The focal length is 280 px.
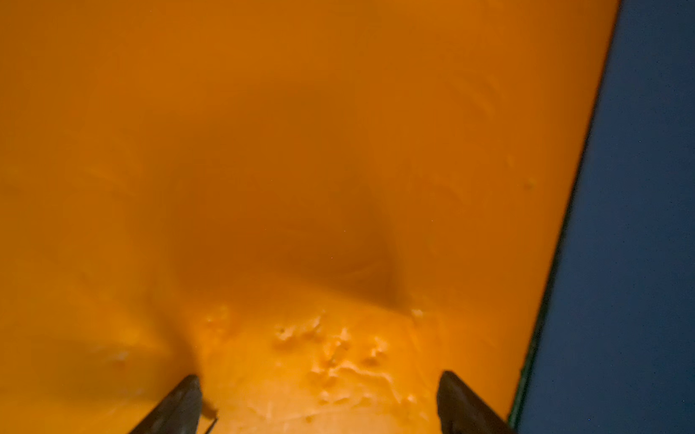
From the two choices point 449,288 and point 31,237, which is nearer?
point 31,237

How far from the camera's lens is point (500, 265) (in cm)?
12.7

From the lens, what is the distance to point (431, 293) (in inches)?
4.64

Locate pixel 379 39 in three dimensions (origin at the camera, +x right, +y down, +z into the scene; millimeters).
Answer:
(11, -59, 103)

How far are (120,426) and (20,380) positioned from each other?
0.03 metres

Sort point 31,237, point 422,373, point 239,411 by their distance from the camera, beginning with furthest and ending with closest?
1. point 422,373
2. point 239,411
3. point 31,237

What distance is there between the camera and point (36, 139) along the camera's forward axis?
0.07 meters

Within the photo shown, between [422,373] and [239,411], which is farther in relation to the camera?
[422,373]

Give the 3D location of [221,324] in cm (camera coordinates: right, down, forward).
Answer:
(-4.4, 3.5, 9.5)

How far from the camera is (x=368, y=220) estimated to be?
0.11 m

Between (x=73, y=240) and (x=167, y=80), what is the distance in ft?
0.18

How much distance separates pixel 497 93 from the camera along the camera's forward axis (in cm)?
11.9

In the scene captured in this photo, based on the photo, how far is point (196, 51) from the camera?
0.09 meters

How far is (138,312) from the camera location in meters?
0.09

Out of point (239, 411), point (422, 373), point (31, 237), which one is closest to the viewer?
point (31, 237)

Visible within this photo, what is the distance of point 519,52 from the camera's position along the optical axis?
4.74 inches

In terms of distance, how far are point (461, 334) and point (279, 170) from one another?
0.322 ft

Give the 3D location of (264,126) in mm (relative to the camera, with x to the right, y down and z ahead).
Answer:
(-28, -29, 94)

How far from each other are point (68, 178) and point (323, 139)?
3.16 inches

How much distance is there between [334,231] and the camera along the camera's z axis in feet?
0.34

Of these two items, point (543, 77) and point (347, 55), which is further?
point (543, 77)

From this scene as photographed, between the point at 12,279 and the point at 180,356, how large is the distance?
0.177 feet

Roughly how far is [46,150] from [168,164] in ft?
0.11
